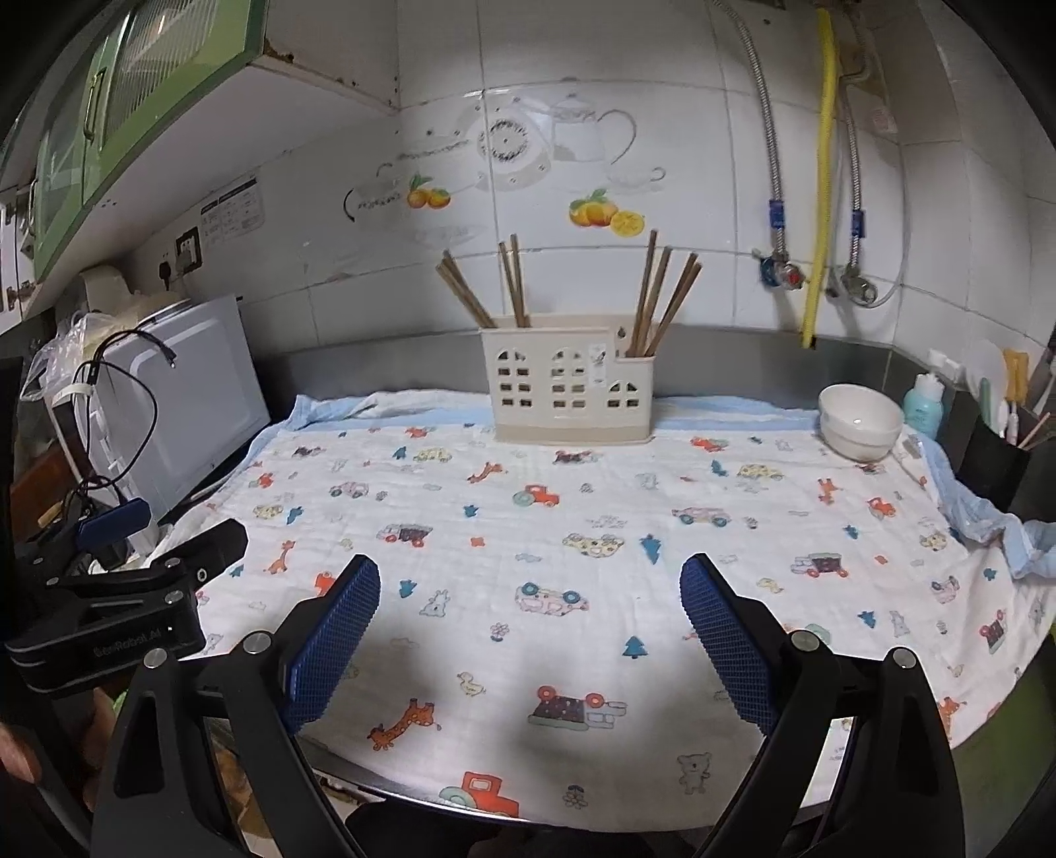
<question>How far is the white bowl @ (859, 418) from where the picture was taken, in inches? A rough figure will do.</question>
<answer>approximately 17 in</answer>
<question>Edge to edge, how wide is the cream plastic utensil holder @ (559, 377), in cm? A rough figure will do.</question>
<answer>approximately 19 cm</answer>
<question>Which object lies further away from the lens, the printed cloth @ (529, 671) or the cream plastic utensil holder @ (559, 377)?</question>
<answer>the cream plastic utensil holder</answer>
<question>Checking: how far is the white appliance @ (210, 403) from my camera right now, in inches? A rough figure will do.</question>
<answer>approximately 19 in</answer>
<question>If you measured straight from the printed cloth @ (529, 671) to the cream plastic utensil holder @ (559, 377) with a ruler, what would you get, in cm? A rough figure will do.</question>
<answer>approximately 31 cm</answer>
